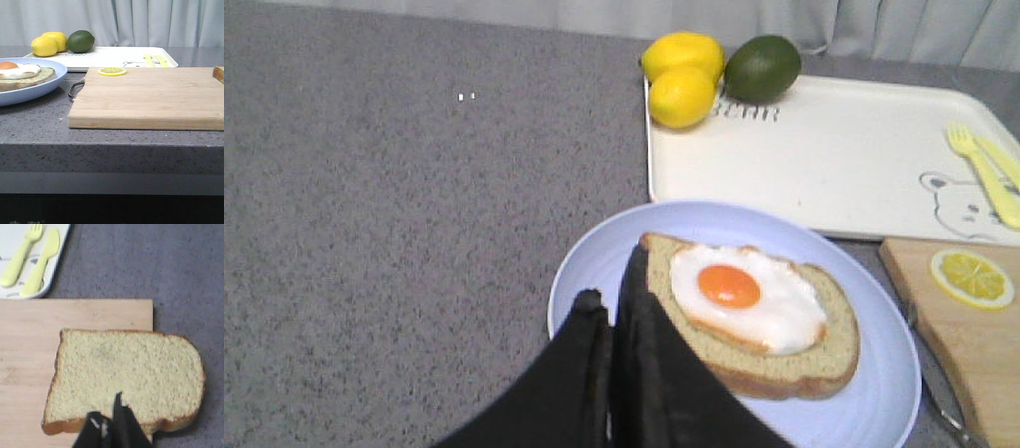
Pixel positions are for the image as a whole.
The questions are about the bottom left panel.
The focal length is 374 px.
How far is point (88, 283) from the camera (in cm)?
49.7
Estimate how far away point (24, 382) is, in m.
0.374
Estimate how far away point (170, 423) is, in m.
0.315
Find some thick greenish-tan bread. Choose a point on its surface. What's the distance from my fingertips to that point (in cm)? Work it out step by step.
Where the fingertips would meet: at (113, 439), depth ~ 11.7 cm
Thick greenish-tan bread: at (125, 376), depth ~ 34.6 cm
Ahead = object depth - fingertip depth = 34.6 - 11.7 = 22.9 cm
Right of the fingertips ~ 1.7 cm
Down from the fingertips ~ 0.5 cm
Distance = sqrt(ahead**2 + right**2 + down**2) = sqrt(22.9**2 + 1.7**2 + 0.5**2) = 23.0 cm
